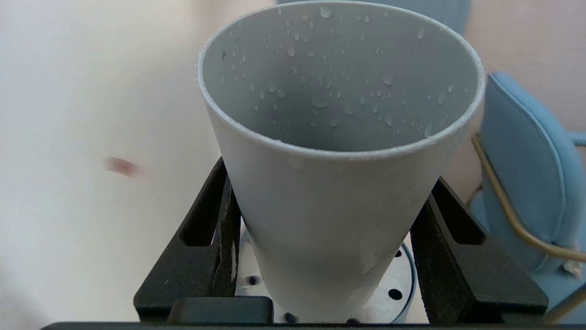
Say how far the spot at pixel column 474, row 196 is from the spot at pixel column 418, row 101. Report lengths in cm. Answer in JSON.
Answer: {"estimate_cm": 110.5}
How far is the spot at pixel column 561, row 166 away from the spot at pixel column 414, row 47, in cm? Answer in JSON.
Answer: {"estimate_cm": 55.9}
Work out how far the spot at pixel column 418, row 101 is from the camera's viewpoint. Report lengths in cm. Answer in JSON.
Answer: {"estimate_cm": 11.1}
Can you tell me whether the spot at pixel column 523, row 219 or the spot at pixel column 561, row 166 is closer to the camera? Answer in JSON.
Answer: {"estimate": "spot at pixel column 561, row 166"}
